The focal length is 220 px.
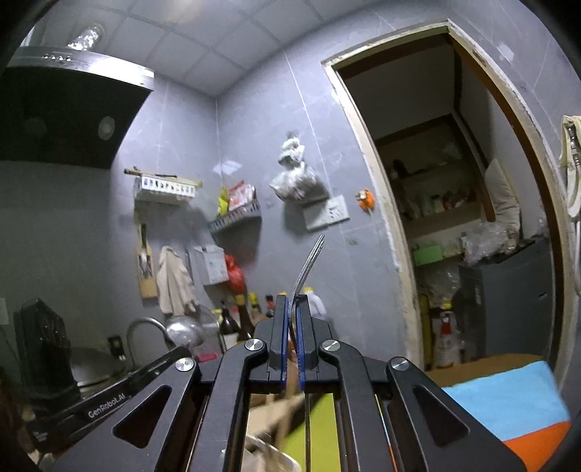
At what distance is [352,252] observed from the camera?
2.488 ft

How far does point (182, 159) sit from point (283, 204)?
577 mm

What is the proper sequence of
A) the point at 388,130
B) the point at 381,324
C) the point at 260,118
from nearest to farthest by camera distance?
the point at 381,324 < the point at 260,118 < the point at 388,130

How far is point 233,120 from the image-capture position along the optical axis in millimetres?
1149

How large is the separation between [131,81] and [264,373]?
670 millimetres

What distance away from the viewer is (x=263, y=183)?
99.1 cm

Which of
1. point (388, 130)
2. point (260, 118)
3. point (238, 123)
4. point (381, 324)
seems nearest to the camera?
point (381, 324)

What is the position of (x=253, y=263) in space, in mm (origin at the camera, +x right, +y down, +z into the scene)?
(-159, 97, 1014)

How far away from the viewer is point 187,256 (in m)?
0.896

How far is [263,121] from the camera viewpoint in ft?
3.310

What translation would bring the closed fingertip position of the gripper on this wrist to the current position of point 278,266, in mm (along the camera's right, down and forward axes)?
(-43, 65, 806)

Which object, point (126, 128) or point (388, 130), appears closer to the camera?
point (126, 128)

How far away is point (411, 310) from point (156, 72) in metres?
1.774

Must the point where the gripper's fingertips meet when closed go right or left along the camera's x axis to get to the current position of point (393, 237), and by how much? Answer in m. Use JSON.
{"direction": "right", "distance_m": 0.349}

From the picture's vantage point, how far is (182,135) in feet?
3.280

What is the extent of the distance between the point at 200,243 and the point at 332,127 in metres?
0.762

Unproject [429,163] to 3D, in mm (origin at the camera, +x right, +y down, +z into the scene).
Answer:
(1272, -711, 1640)

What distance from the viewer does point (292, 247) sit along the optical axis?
35.30 inches

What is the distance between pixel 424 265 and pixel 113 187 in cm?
212.6

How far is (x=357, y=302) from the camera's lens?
0.741 metres

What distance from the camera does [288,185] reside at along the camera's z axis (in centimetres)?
80.0

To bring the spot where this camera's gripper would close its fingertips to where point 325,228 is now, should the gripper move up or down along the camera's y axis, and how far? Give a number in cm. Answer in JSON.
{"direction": "up", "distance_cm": 8.8}

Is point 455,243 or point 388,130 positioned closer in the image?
point 455,243

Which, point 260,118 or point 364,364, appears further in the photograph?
point 260,118

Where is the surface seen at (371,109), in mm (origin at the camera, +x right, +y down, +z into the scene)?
(664, -1062, 1464)

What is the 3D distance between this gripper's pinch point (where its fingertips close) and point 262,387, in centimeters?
6.8

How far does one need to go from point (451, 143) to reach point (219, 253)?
2.075 meters
